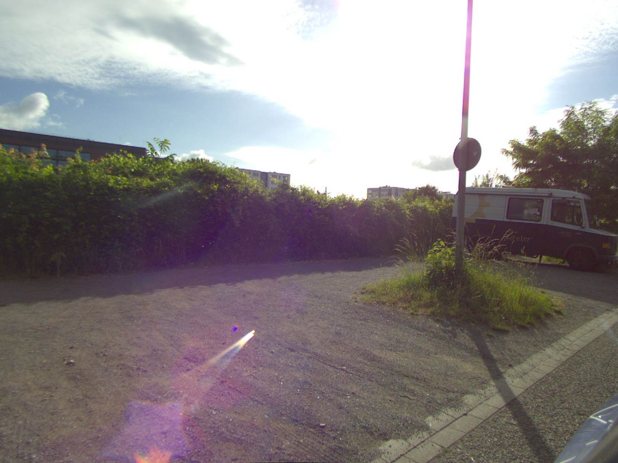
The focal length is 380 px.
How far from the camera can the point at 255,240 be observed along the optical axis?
1042 centimetres

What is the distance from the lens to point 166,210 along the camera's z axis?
344 inches

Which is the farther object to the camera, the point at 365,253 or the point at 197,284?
the point at 365,253

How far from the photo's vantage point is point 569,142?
625 inches

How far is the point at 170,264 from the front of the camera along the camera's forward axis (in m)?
8.41

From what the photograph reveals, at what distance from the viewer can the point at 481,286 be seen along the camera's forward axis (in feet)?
21.5

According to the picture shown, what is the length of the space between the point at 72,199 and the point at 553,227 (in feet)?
46.8

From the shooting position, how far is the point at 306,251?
1159cm

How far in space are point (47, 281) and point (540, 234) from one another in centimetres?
1443

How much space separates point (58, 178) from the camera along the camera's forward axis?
7.39 m

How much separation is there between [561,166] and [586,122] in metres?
2.18

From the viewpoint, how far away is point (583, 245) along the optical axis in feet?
43.7

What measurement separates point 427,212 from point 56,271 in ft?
45.3

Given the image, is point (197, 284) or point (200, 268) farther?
point (200, 268)

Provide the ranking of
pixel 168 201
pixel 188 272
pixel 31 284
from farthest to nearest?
pixel 168 201, pixel 188 272, pixel 31 284

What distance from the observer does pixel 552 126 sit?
1789cm

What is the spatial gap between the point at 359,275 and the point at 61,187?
6.42 m

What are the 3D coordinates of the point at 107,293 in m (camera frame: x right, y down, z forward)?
(-3.14, 0.93, 5.86)

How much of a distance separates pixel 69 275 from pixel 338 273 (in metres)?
5.53

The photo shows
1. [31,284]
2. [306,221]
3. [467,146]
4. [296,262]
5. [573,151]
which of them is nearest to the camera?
[31,284]

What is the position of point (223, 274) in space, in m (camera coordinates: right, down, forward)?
(-1.82, 0.87, 8.04)

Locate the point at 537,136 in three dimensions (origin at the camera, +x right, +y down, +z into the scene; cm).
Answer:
(1013, -407, 1739)

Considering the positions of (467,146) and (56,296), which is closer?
(56,296)
